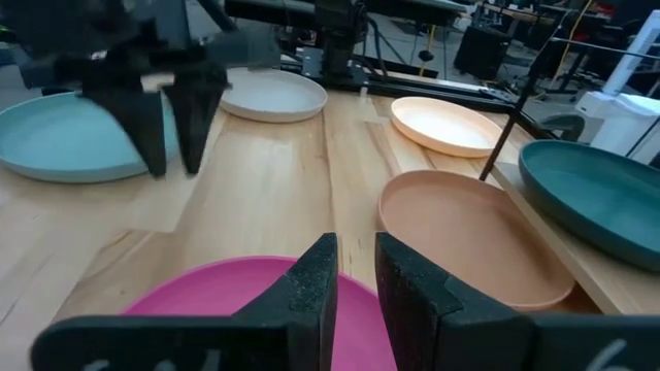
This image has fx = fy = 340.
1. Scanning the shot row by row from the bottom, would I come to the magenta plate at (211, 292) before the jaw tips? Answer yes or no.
yes
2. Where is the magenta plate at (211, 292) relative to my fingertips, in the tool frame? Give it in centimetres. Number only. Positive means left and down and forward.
+9.2, +9.3, +9.5
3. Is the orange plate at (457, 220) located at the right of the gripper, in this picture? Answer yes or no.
yes
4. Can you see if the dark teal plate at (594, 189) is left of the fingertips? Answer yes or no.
no
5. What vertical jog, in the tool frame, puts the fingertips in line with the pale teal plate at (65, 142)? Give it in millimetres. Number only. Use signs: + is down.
+22
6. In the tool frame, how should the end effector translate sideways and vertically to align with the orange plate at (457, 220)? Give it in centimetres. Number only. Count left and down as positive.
-12.7, +10.2
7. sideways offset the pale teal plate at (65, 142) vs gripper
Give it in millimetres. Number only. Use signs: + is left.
+287
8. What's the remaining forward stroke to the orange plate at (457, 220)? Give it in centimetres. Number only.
22.8
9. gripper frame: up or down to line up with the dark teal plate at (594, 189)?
down
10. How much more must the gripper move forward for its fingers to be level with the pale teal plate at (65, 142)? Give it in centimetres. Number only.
24.5
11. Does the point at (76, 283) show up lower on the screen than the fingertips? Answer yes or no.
yes
